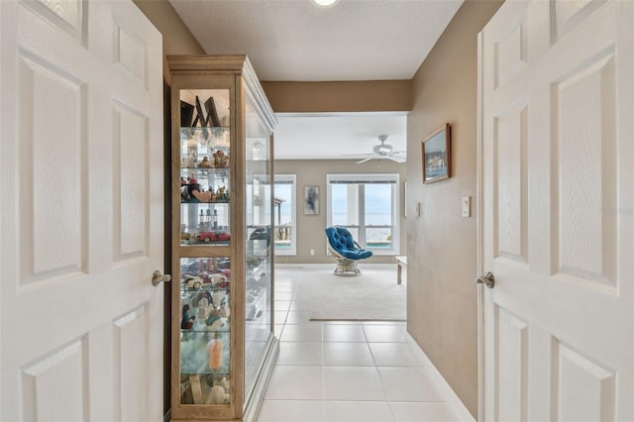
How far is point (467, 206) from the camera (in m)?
1.757
